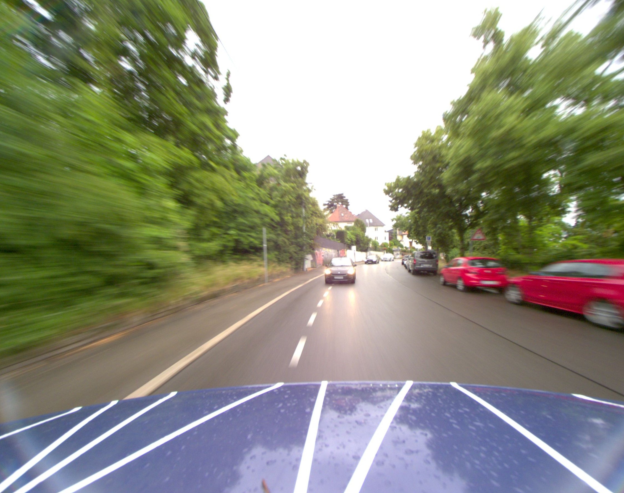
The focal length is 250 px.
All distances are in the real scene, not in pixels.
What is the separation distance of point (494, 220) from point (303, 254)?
12916 millimetres

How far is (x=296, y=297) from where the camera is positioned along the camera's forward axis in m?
9.85

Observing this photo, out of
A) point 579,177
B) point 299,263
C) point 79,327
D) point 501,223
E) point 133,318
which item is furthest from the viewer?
point 299,263

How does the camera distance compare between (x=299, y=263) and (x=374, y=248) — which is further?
(x=374, y=248)

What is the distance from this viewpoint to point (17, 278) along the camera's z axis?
12.4 ft

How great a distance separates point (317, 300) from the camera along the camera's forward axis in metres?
9.19

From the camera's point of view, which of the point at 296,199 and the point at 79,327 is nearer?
the point at 79,327

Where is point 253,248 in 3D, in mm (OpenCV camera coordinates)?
(-3750, 149, 16616)

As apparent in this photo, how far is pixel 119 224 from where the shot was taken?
526 cm

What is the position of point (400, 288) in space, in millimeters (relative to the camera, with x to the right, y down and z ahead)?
(4472, 2088, 12270)

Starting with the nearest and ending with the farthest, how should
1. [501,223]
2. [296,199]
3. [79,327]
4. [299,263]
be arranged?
[79,327] → [501,223] → [296,199] → [299,263]

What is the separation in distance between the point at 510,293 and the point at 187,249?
11016 millimetres

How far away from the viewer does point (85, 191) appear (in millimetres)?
4832

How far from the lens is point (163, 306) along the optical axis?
20.9ft

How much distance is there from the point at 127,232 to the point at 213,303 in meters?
4.08

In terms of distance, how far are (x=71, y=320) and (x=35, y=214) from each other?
1.93m

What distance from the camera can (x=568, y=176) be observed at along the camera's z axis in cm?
764

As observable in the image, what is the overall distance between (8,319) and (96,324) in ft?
3.95

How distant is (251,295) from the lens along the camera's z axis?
10.7m

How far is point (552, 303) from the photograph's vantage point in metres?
5.88

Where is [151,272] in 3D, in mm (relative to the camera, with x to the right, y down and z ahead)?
(-3986, 659, 6499)

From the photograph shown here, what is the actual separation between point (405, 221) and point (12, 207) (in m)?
40.6
